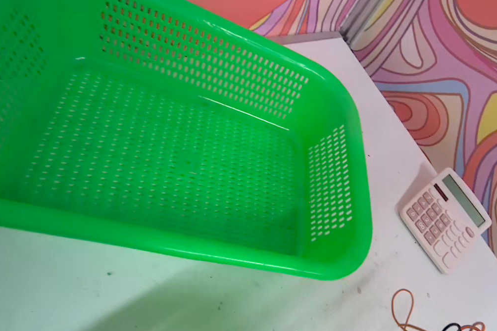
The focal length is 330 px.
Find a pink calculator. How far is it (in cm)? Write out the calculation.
Position in the image: (444, 217)
Endpoints: (420, 189), (469, 246)
Size in the image = sqrt((469 - 420)**2 + (246 - 189)**2) = 75 px
Real size ~ 11.8 cm
Depth = focal length * real size / size in the image = 330 * 11.8 / 75 = 51.9 cm
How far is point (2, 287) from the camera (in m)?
0.27
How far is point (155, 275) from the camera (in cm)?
32.4
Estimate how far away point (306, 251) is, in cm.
40.5
